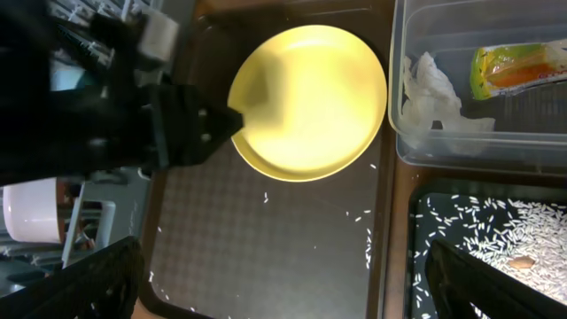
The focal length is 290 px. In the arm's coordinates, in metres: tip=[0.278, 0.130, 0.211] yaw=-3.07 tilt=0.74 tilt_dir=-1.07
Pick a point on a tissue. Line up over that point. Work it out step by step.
Tissue: at (434, 93)
Where the gripper would land: (357, 237)
Offset right in the image ≈ 0.082 m
Offset up in the image ≈ 0.136 m
Image right, in the arm's axes = (cos(yaw), sin(yaw)) = (cos(-3.07), sin(-3.07)) = (-0.997, -0.072)
Image up, in the arm's axes = (-sin(yaw), cos(yaw)) = (0.072, -0.997)
Move = offset right · image right + offset up · image up = 0.082 · (-0.997, -0.072) + 0.136 · (0.072, -0.997) = (-0.072, -0.141) m
Target = tip + move = (0.278, 0.130) + (-0.072, -0.141) = (0.206, -0.011) m
Length of the move = √((-0.072)² + (-0.141)²) = 0.158 m
Lined up to begin with (within 0.02 m)? 0.158 ≥ 0.02, so no
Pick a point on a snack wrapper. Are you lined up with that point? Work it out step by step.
Snack wrapper: at (518, 70)
Where the gripper would land: (357, 237)
Offset right in the image ≈ 0.151 m
Offset up in the image ≈ 0.149 m
Image right, in the arm's axes = (cos(yaw), sin(yaw)) = (cos(-3.07), sin(-3.07)) = (-0.997, -0.072)
Image up, in the arm's axes = (-sin(yaw), cos(yaw)) = (0.072, -0.997)
Move = offset right · image right + offset up · image up = 0.151 · (-0.997, -0.072) + 0.149 · (0.072, -0.997) = (-0.140, -0.159) m
Target = tip + move = (0.278, 0.130) + (-0.140, -0.159) = (0.138, -0.029) m
Length of the move = √((-0.140)² + (-0.159)²) = 0.212 m
Lined up (within 0.02 m)? 0.212 ≥ 0.02, so no
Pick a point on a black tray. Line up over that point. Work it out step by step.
Black tray: at (497, 239)
Where the gripper would land: (357, 237)
Offset right in the image ≈ 0.120 m
Offset up in the image ≈ 0.000 m
Image right, in the arm's axes = (cos(yaw), sin(yaw)) = (cos(-3.07), sin(-3.07)) = (-0.997, -0.072)
Image up, in the arm's axes = (-sin(yaw), cos(yaw)) = (0.072, -0.997)
Move = offset right · image right + offset up · image up = 0.120 · (-0.997, -0.072) + 0.000 · (0.072, -0.997) = (-0.120, -0.009) m
Target = tip + move = (0.278, 0.130) + (-0.120, -0.009) = (0.158, 0.121) m
Length of the move = √((-0.120)² + (-0.009)²) = 0.120 m
Lined up to begin with (within 0.02 m)? 0.120 ≥ 0.02, so no
